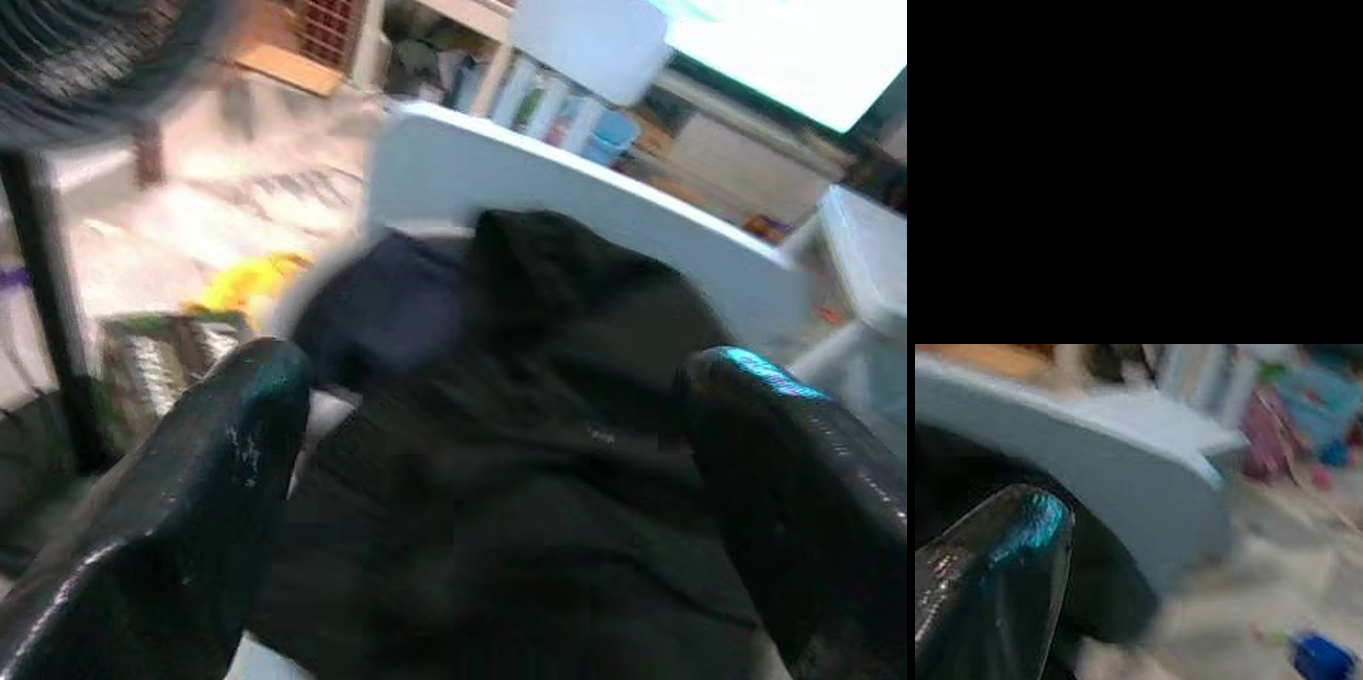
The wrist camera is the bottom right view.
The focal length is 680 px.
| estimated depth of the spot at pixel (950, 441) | 53.6 cm |
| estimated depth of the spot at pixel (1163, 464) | 54.0 cm |
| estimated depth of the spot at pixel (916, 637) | 6.6 cm |
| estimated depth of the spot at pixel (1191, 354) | 147.4 cm |
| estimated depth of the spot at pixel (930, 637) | 6.7 cm |
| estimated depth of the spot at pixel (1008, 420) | 56.4 cm |
